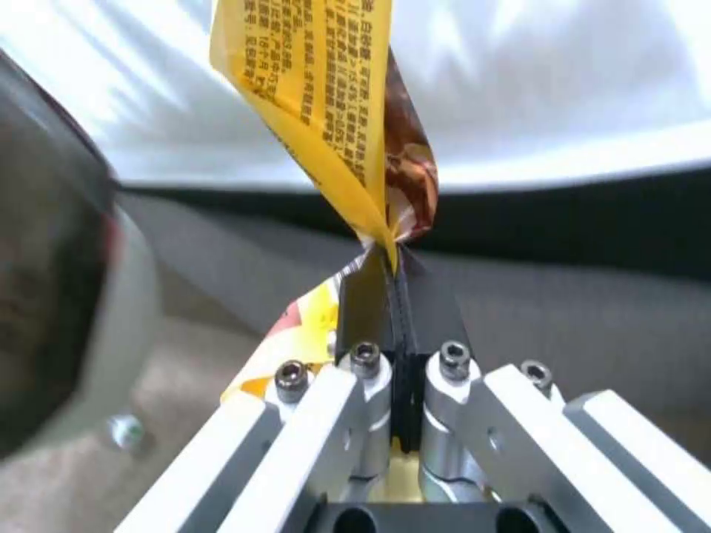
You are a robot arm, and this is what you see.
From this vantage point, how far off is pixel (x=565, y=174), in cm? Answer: About 25.3 cm.
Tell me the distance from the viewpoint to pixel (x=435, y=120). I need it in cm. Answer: About 27.3 cm.
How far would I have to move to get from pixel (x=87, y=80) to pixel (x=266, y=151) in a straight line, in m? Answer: About 0.196 m.
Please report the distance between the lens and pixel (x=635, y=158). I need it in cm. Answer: About 23.2 cm.
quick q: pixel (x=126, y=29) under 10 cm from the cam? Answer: No.
